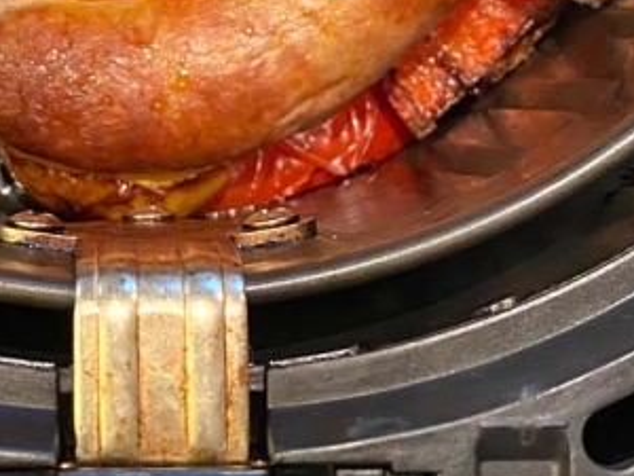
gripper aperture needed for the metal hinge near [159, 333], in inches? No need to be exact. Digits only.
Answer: 1
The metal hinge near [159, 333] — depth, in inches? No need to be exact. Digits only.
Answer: 12
